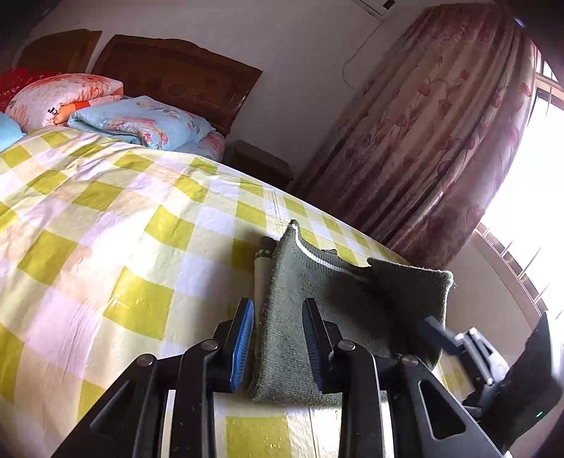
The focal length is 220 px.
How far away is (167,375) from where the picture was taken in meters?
0.066

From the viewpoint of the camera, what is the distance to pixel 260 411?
14.2 cm

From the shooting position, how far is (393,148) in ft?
2.938

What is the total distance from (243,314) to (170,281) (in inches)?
4.80

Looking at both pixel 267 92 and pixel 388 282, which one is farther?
pixel 267 92

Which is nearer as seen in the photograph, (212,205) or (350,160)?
(212,205)

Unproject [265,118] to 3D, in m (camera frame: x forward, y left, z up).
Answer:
(1.542, 0.101, 1.037)

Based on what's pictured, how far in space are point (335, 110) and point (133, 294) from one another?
1.895 m

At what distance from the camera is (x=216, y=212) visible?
31.9 centimetres

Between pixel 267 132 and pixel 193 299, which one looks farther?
pixel 267 132

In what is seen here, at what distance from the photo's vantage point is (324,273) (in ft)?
1.012

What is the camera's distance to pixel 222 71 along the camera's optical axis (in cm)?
118.9

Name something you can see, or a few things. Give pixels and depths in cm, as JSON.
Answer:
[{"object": "checked bed", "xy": [105, 246], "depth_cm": 16.0}]

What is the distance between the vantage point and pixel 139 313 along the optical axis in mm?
150

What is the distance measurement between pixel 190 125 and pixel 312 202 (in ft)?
3.114

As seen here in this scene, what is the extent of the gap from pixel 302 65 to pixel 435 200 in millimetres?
1486

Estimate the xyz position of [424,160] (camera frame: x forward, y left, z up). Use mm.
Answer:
(691, -607, 353)

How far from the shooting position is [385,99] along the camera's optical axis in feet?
3.385
